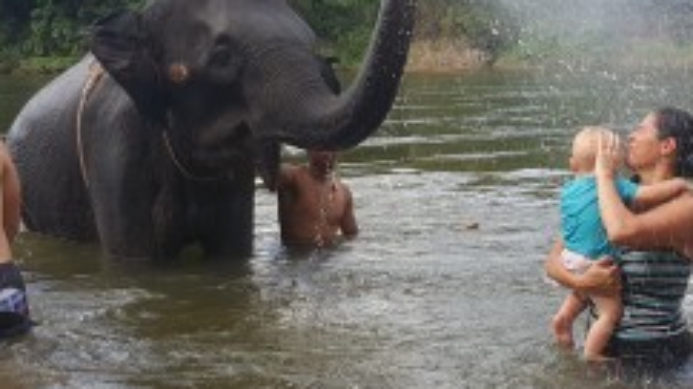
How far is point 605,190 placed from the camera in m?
6.11

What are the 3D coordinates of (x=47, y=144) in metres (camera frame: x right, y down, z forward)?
(-2.00, -0.34, 10.43)

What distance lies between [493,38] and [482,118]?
17.9m

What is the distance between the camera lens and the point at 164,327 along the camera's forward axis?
24.4ft

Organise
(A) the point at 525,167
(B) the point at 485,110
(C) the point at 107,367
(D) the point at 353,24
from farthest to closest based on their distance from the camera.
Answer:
1. (D) the point at 353,24
2. (B) the point at 485,110
3. (A) the point at 525,167
4. (C) the point at 107,367

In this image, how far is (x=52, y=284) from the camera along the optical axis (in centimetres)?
871

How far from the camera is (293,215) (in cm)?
963

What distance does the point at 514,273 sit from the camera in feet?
28.4

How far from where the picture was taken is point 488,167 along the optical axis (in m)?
14.7

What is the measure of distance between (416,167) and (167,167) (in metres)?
6.22

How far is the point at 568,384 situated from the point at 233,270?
3.35 m

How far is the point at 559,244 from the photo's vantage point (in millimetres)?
6526

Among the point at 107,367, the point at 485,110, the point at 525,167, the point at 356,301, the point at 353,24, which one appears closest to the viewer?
the point at 107,367

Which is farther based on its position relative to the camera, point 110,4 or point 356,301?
point 110,4

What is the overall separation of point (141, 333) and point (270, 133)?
135 cm

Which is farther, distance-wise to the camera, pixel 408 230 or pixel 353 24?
pixel 353 24

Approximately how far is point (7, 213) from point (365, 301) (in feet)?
6.43

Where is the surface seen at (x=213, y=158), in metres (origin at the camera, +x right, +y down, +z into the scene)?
(-0.73, -0.20, 8.58)

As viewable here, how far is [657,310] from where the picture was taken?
6165mm

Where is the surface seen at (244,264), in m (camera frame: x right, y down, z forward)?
(-0.60, 0.41, 9.24)

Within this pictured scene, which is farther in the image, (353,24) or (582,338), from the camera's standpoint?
(353,24)

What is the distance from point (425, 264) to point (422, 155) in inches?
278

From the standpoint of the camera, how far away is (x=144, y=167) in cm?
903
